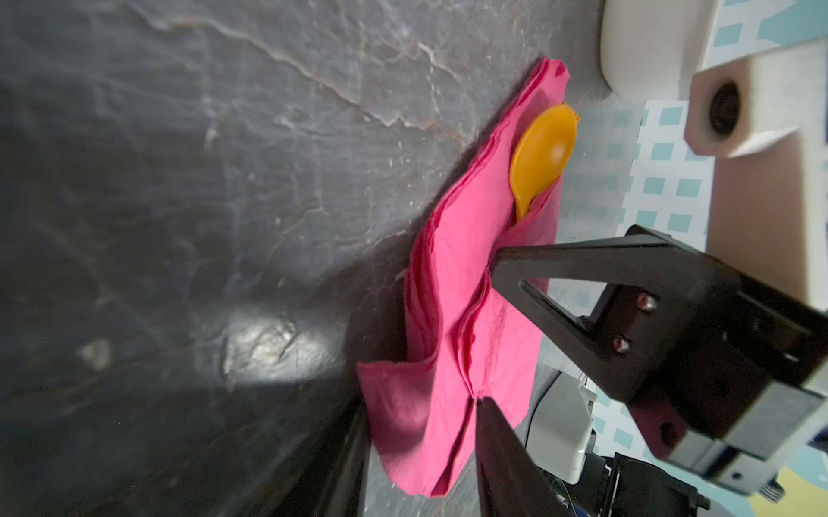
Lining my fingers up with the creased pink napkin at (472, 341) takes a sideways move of 1 in to the right.
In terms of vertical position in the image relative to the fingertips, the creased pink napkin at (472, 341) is further up.
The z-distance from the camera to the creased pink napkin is 5 in.
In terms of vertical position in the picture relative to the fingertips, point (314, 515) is further down.
